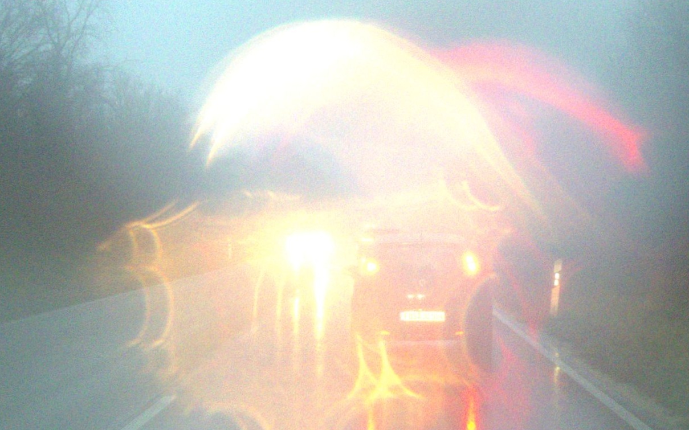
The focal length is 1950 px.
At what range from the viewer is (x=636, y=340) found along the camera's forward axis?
2415 cm

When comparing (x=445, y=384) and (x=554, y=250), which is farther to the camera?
(x=554, y=250)

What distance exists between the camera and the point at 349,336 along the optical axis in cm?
2191

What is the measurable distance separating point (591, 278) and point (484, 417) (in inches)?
391

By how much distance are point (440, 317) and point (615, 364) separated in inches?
86.5

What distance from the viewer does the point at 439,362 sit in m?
21.8

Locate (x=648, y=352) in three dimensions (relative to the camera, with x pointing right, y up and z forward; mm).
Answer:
(3441, -1549, 22016)

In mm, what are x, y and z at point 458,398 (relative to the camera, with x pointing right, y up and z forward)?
(1275, -2038, 21798)

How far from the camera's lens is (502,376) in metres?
21.7

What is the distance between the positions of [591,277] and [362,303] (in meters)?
10.1

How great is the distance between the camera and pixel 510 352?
2152cm

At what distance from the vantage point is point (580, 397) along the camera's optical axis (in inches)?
1234

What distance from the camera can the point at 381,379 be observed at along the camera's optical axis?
71.0ft

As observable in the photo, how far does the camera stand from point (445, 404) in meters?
21.8

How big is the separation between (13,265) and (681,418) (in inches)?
708

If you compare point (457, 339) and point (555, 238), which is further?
point (555, 238)

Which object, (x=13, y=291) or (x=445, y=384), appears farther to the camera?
(x=13, y=291)

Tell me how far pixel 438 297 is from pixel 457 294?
228 mm

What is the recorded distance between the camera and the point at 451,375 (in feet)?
71.5

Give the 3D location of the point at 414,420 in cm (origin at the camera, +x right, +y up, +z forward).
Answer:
(78, -229, 2179)

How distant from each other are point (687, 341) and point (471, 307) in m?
4.15
